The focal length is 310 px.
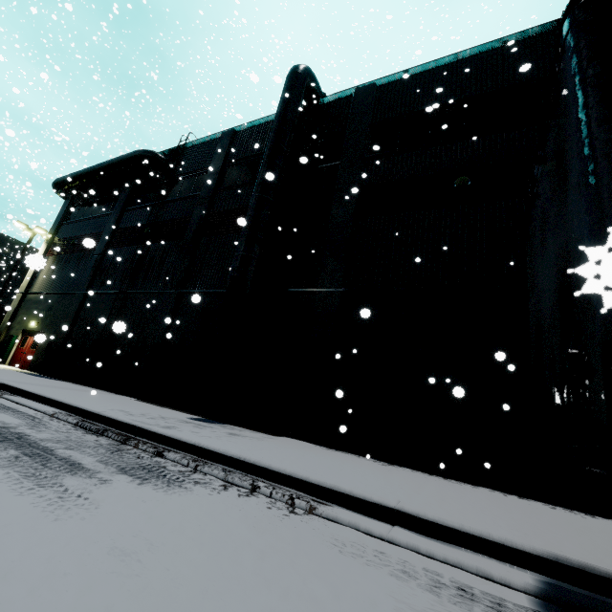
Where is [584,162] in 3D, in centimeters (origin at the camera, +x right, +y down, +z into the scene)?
(152, -79, 167)

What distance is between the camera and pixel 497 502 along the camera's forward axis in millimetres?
5336

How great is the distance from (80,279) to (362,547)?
2205 centimetres

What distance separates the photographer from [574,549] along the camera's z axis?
3432 millimetres

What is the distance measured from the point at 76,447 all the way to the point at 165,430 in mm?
1473

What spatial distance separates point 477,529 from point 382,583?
1.57 meters

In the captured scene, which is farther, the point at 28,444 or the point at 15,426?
the point at 15,426

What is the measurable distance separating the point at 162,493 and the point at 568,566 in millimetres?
4161

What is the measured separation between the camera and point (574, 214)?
6.03 feet

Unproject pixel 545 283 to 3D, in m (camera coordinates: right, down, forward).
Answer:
(2.09, -0.20, 2.67)

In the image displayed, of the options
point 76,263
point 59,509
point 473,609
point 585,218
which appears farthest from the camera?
point 76,263

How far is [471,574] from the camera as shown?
2.91m

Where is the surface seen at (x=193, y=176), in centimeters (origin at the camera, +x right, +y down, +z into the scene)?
(-655, -755, 1783)

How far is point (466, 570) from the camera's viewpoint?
2.94 meters

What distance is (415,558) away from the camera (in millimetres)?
2998

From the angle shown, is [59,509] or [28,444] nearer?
[59,509]

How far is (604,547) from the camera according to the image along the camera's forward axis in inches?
147

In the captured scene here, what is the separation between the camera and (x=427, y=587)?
248 centimetres

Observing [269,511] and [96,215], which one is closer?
[269,511]

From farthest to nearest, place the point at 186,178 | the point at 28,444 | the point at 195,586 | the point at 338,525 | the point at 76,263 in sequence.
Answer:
1. the point at 76,263
2. the point at 186,178
3. the point at 28,444
4. the point at 338,525
5. the point at 195,586

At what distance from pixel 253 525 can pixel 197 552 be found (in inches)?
32.7

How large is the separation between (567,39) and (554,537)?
200 inches

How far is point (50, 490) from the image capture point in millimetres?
2928
